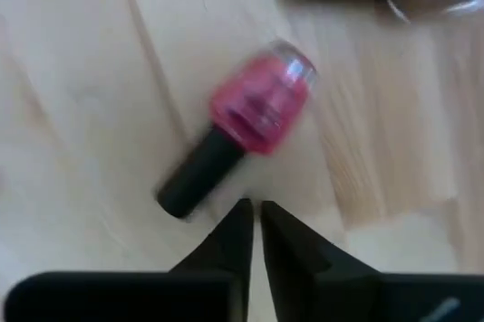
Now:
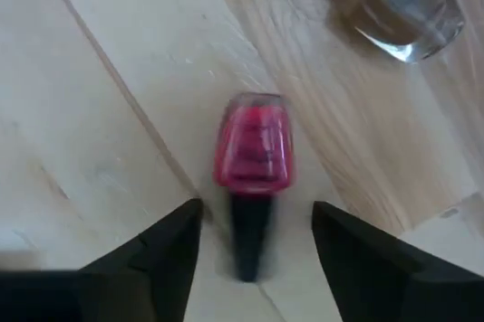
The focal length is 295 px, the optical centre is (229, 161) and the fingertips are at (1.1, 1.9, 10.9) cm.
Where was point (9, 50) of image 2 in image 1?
out of view
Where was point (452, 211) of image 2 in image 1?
[427, 210]
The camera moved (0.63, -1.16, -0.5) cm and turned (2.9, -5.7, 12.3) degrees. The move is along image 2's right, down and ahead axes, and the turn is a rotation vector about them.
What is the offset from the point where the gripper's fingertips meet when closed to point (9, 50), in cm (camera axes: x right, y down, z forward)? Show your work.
Match in image 1: out of view, so can't triangulate
Estimated depth ~ 9.9 cm
Right of the camera = (x - centre x) * depth / focal length = (9 - 229) * 9.9 / 295 = -7.4 cm
Down from the camera = (y - centre y) * depth / focal length = (50 - 161) * 9.9 / 295 = -3.7 cm
Offset = (right, down, depth) - fingertips = (-7.4, -3.7, 9.9) - (1.1, 1.9, 10.9) = (-8.5, -5.6, -1.0) cm
If I closed now, would that point be between the fingertips? no
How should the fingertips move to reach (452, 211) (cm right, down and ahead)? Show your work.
Match in image 1: (427, 210)
Lens distortion: small
Without the rotation = (427, 210) rotated by (-2.9, 5.7, -12.3) degrees = (482, 179)
Disparity in y = 179 - 211 = -32 px
Pixels from centre = 179 - 161 = 18 px
Depth = (focal length * move down - pixels from centre * move ahead) / disparity = (295 * (-1.16) - 18 * (-0.5)) / (-32) = (-342.2 - (-9)) / (-32) = -333.2 / (-32) = 10.4 cm
Right of the camera = (x - centre x) * depth / focal length = (452 - 229) * 10.4 / 295 = 7.9 cm
Down from the camera = (y - centre y) * depth / focal length = (211 - 161) * 10.4 / 295 = 1.8 cm
Offset = (right, down, depth) - fingertips = (7.9, 1.8, 10.4) - (1.1, 1.9, 10.9) = (6.8, -0.1, -0.5) cm
If I closed now, would that point be between the fingertips? no
